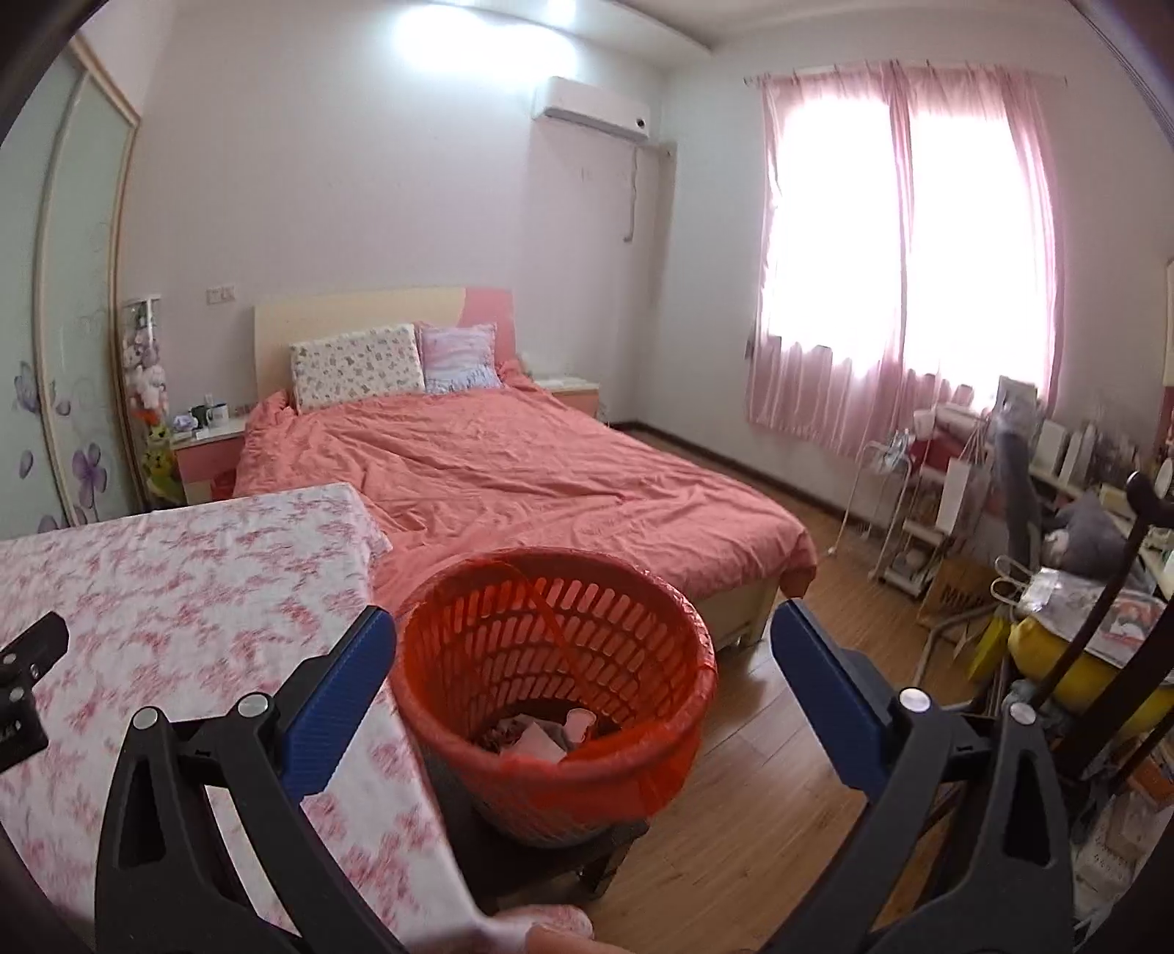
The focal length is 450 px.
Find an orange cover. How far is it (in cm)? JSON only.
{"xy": [470, 472], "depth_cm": 130.2}
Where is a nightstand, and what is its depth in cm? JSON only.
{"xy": [577, 392], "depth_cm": 258.4}
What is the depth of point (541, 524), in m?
1.02
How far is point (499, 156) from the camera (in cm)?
214.8
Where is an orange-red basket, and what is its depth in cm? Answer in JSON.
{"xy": [629, 657], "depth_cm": 47.1}
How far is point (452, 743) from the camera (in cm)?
24.9
